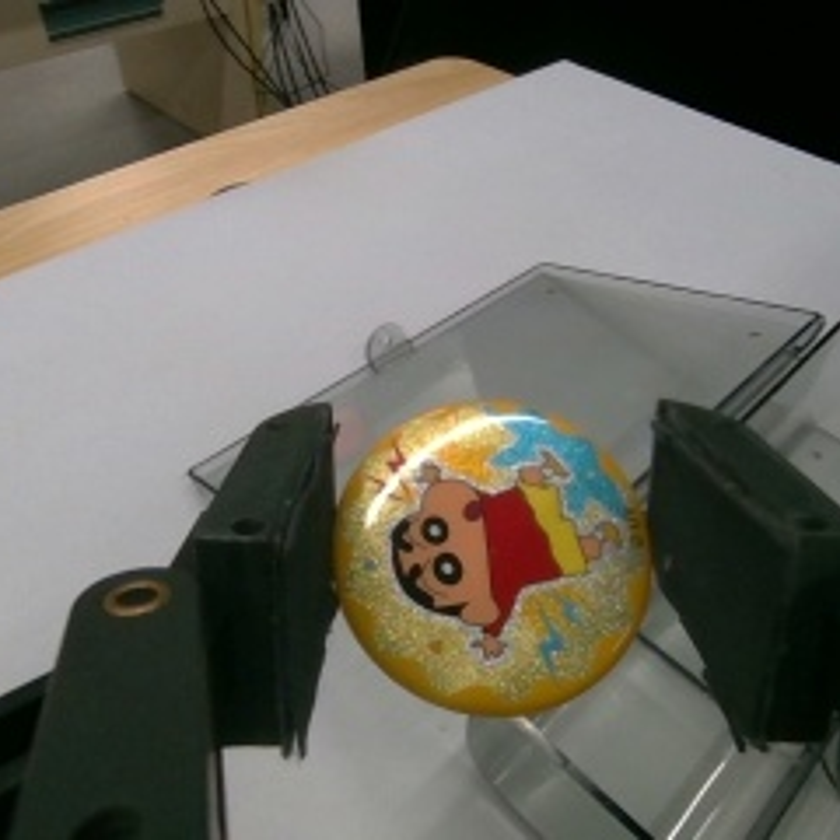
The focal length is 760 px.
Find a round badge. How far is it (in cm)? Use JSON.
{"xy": [491, 544], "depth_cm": 8.8}
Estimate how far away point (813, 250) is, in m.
0.361
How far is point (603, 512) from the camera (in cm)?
9.1
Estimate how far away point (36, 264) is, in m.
0.333
